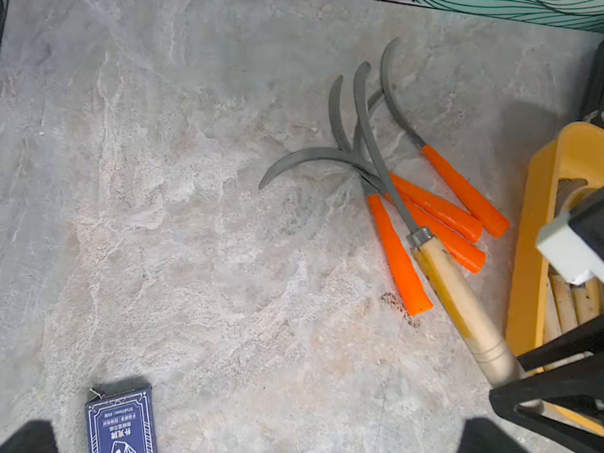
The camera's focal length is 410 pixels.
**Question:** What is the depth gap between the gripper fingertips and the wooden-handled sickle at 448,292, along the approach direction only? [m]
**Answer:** About 0.159 metres.

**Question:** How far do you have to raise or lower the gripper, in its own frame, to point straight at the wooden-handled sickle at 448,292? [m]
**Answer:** 0.089 metres down.

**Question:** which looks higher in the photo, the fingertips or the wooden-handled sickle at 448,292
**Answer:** The wooden-handled sickle at 448,292.

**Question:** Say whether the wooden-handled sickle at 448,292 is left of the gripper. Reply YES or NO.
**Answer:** NO.

